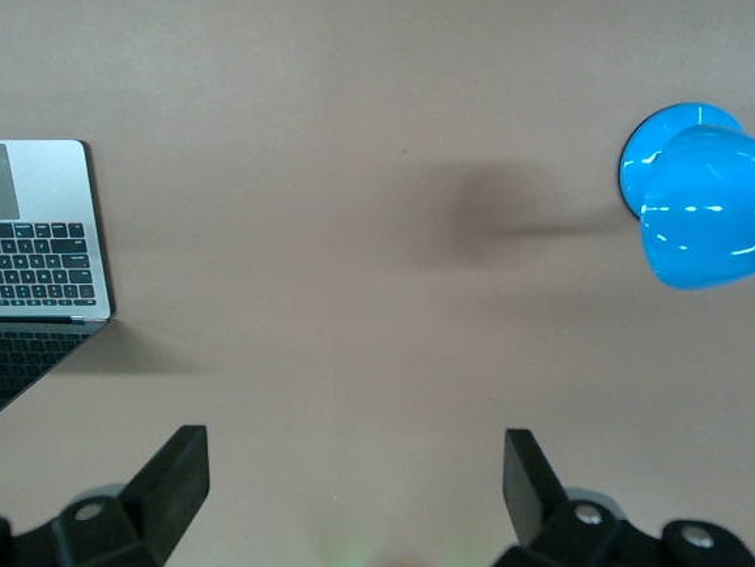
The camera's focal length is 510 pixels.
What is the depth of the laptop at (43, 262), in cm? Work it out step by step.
Actual size ≈ 25.4 cm
Edges: (43, 140), (43, 375)
Size in the image = 375 − 140 = 235 px
Distance = focal length × actual size / size in the image = 510 × 25.4 / 235 = 55.1 cm
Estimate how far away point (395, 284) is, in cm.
60.2
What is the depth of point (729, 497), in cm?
68.0
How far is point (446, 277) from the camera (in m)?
0.60
